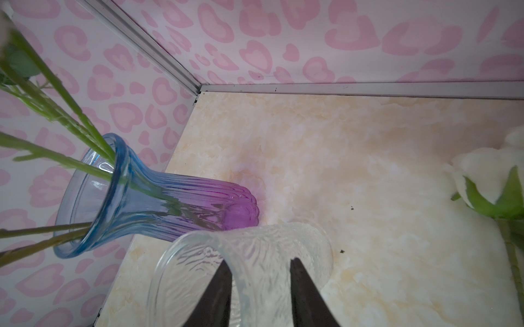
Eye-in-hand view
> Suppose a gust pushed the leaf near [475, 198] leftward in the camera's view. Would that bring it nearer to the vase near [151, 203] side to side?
Yes
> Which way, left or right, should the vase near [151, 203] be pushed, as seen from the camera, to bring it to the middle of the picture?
Right
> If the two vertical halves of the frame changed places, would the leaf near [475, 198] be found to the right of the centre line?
No
